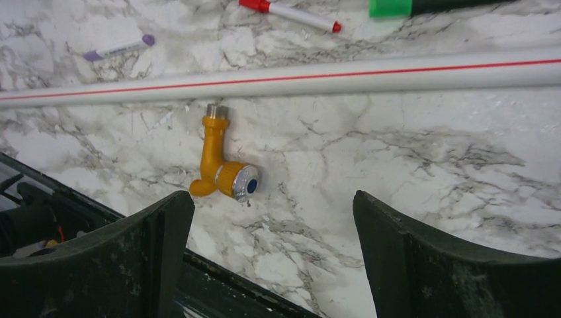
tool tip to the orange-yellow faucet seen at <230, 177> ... 0.14 m
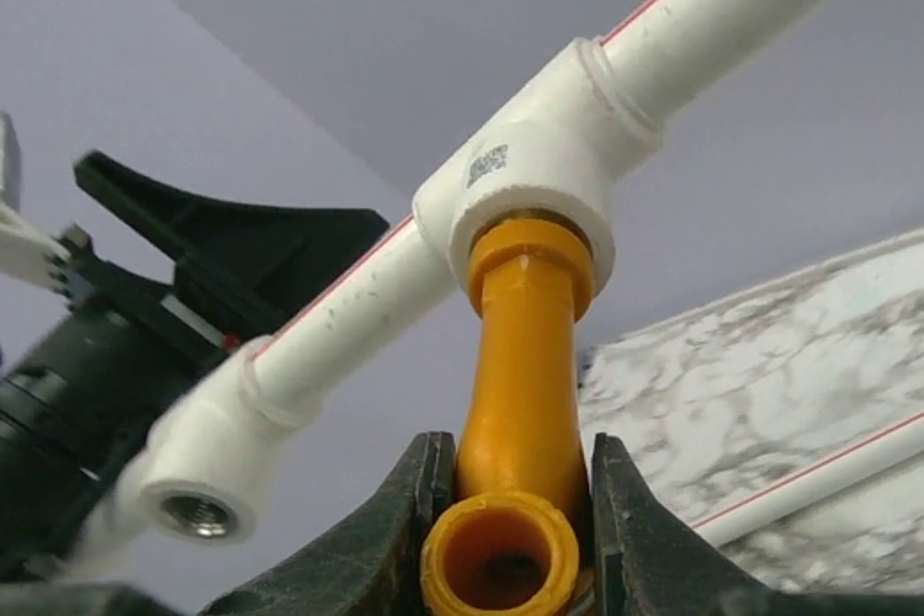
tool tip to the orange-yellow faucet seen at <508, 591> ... 0.04 m
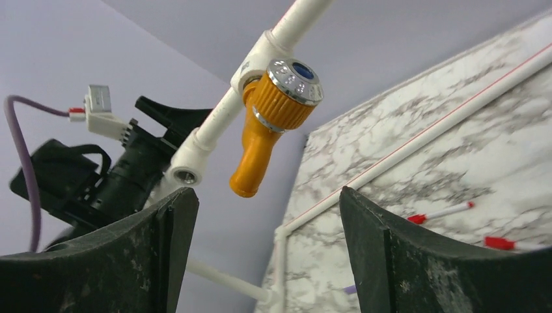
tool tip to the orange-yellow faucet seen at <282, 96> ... 0.05 m
